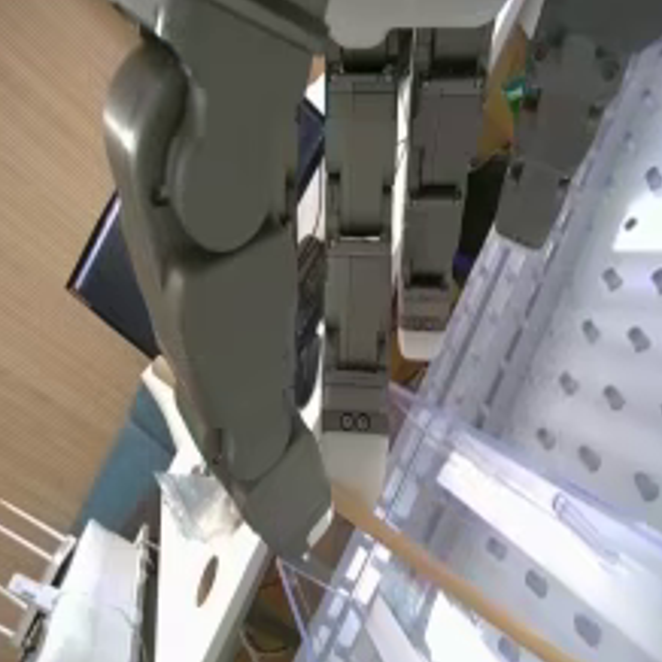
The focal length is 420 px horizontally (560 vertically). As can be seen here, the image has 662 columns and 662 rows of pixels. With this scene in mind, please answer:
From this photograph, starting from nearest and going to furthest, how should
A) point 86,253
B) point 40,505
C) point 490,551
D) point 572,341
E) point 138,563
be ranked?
point 490,551 → point 572,341 → point 86,253 → point 138,563 → point 40,505

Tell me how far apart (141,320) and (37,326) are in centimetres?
185.1

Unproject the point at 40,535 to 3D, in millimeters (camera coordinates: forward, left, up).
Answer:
(2400, 1673, -892)

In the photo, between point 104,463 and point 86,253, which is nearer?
point 86,253

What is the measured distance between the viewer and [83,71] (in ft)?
7.246

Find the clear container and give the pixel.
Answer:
(557, 514)

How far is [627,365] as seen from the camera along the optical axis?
19.8 centimetres

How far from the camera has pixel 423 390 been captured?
0.300 metres

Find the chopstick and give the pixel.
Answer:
[453, 584]

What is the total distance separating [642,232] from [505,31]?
21.21 inches

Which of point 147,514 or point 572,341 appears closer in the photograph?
point 572,341

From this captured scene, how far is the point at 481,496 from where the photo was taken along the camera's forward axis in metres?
0.222

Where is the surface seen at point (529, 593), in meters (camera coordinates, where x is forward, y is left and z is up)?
(0.183, -0.088, -0.088)

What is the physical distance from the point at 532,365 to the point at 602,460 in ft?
0.211

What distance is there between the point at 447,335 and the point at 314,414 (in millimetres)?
317

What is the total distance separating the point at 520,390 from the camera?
249mm

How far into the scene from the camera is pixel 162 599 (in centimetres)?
77.4

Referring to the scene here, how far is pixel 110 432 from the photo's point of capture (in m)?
2.446

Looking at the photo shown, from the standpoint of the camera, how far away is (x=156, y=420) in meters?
2.308
